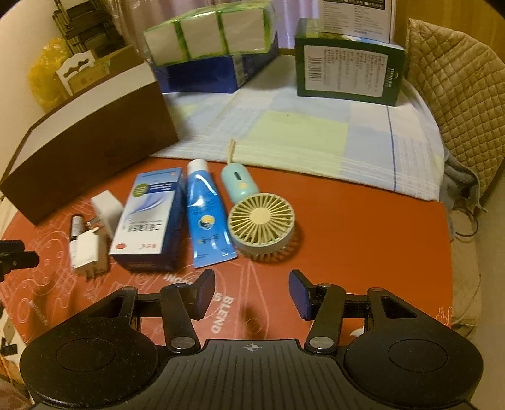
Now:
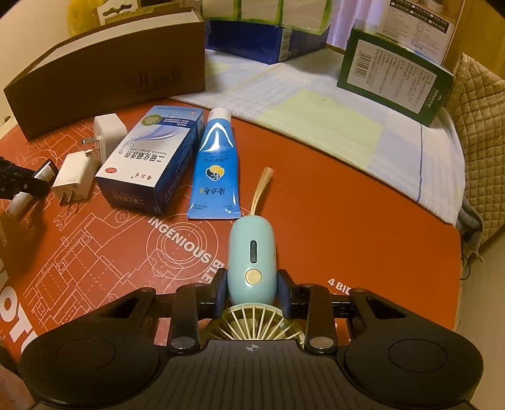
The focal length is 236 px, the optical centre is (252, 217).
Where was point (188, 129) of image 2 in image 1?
[173, 192]
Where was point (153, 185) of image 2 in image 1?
[159, 251]
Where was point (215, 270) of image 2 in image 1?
[227, 305]
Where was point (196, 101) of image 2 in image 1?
[173, 154]
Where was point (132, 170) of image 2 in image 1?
[138, 242]
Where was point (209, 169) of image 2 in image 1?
[201, 220]
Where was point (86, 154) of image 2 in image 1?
[94, 232]
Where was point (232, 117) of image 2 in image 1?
[208, 162]
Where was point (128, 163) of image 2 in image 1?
[133, 236]
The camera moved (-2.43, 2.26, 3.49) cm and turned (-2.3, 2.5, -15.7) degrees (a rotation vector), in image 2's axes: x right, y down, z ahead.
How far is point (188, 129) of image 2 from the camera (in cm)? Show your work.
Same point in image 1: (173, 192)
Lens distortion: too large to triangulate
Depth ≈ 20.9 cm
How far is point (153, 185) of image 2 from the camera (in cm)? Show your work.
Same point in image 1: (159, 251)
Lens distortion: too large to triangulate
Depth ≈ 16.8 cm
